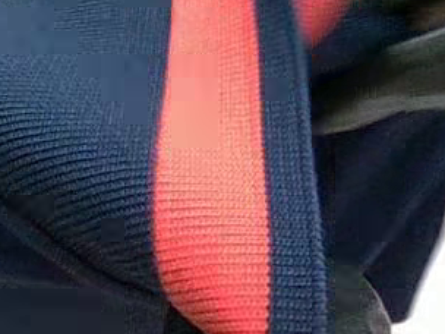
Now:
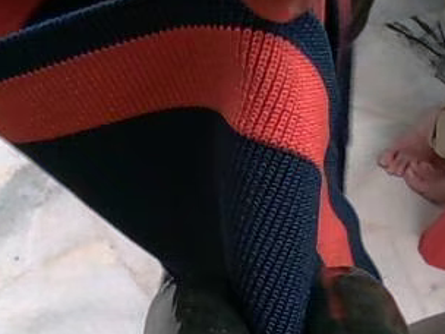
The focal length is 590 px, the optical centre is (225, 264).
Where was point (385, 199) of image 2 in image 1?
out of view
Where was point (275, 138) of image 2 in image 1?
moved
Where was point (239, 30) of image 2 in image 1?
moved
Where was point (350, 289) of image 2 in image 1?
on the gripper
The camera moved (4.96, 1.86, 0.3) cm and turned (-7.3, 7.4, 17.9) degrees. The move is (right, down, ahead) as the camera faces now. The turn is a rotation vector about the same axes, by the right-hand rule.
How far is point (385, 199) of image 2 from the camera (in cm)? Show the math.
In image 1: out of view, so can't triangulate
Depth ≈ 106.6 cm
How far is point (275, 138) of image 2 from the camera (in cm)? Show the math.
In image 1: it moved, so can't triangulate
Depth ≈ 7.0 cm
